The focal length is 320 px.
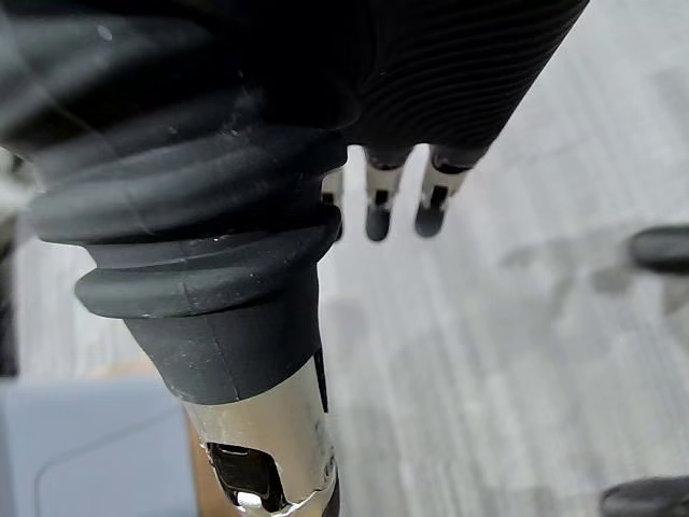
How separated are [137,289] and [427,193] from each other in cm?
13.2

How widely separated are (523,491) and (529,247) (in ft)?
1.259

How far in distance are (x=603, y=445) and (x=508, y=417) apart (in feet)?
0.409

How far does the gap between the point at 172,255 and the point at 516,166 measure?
60.8cm

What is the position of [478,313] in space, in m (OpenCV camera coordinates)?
(0.239, 0.071, 0.550)

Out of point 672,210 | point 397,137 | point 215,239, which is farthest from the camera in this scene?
point 672,210

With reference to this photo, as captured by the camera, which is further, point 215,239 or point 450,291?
point 450,291

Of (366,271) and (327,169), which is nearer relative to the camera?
(327,169)

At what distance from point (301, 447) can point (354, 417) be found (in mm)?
573

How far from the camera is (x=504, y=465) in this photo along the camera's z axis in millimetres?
521

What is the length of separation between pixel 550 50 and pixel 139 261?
0.342 feet

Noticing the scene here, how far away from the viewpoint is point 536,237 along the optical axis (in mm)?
525

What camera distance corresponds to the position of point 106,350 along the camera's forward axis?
3.413 feet

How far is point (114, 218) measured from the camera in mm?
57

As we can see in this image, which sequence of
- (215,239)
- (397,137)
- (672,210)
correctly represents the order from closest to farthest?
(215,239)
(397,137)
(672,210)

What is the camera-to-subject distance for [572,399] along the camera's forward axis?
1.603 ft

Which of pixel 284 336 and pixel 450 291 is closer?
pixel 284 336

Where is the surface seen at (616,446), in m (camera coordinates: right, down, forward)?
(0.400, 0.249, 0.461)

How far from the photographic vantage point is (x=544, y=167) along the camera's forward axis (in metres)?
0.529

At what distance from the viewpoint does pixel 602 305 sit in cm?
48.5

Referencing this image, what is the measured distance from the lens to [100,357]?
1055 mm

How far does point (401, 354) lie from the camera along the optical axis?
1.975ft

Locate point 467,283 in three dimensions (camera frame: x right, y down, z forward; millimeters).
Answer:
(225, 20, 560)
